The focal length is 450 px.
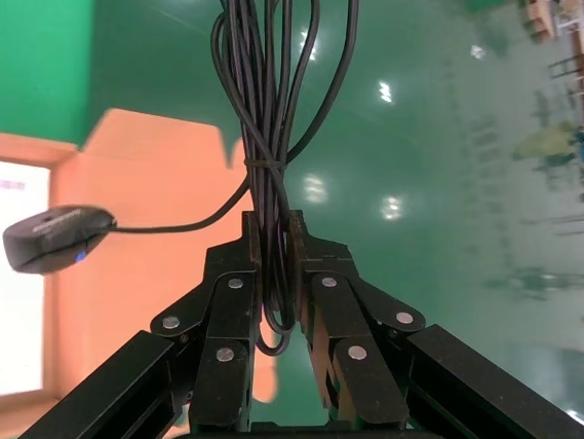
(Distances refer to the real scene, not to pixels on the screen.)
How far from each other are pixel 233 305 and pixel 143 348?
2.3 centimetres

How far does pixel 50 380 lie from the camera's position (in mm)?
406

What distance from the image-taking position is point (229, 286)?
11.2cm

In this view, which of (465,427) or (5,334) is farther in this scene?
(5,334)

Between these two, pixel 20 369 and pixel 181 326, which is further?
pixel 20 369

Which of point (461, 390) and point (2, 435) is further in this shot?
point (2, 435)

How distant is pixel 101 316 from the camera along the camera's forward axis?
1.309ft

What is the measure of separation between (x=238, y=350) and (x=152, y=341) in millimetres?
19

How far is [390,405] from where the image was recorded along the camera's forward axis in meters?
0.077

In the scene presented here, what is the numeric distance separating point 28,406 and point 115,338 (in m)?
0.100

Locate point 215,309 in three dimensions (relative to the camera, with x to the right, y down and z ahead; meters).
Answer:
(-0.018, 0.021, 0.102)

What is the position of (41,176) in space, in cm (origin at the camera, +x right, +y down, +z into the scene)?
(-25.5, -4.4, 43.1)

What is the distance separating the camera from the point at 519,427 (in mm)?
76

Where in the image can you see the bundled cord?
[269, 82]

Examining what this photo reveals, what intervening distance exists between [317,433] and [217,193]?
0.464m

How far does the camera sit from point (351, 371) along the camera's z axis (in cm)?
8.4

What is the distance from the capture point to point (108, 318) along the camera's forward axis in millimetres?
403

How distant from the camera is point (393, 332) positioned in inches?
3.95
